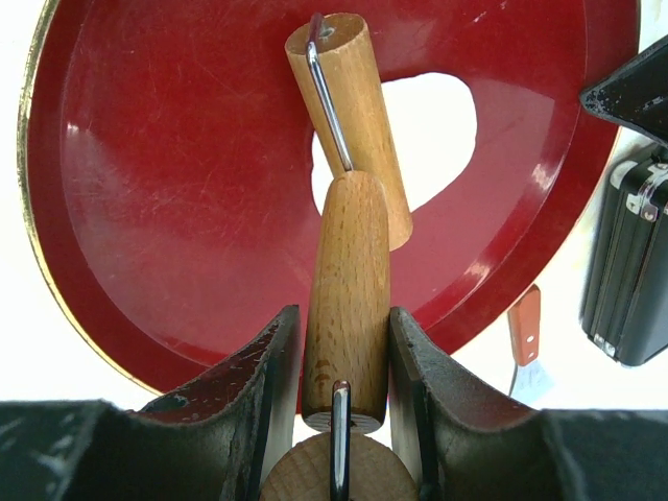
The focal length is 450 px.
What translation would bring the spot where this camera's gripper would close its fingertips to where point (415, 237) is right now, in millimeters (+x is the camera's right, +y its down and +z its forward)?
(48, -29, 128)

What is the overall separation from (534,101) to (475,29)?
66 millimetres

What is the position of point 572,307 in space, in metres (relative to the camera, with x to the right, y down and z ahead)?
(0.230, 0.055, 0.422)

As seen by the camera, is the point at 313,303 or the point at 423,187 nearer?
the point at 313,303

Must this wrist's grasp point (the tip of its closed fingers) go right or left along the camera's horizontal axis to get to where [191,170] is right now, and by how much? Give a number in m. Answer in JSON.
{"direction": "left", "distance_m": 0.064}

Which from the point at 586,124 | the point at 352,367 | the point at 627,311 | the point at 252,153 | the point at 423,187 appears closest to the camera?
the point at 352,367

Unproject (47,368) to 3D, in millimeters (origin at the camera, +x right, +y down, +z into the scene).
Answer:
(-135, 56, 217)

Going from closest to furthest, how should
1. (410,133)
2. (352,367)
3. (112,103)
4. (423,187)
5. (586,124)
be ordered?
(352,367), (112,103), (410,133), (423,187), (586,124)

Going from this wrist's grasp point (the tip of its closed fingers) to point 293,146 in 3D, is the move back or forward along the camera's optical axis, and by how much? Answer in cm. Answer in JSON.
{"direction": "forward", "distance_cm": 6.1}

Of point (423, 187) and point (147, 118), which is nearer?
point (147, 118)

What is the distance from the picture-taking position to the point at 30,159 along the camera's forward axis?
0.145 meters

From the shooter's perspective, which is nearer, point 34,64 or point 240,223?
point 34,64

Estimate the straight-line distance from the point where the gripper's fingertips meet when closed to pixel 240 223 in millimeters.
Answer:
92

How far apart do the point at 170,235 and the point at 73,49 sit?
0.274ft

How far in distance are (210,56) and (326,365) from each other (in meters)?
0.126

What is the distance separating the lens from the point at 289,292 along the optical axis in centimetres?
25.8

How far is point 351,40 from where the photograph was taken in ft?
0.499

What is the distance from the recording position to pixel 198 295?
23.3cm

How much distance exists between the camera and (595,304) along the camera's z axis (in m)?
0.404

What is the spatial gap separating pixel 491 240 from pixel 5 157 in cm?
27.2

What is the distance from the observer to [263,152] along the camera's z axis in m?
0.206

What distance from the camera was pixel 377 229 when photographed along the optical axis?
0.519 ft

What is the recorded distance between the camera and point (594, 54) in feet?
0.801

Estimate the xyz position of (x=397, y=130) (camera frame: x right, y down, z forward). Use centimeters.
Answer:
(3.1, -5.9, 22.0)

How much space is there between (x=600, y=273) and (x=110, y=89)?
1.264 ft

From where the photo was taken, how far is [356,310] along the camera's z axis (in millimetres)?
133

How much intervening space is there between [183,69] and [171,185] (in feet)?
0.158
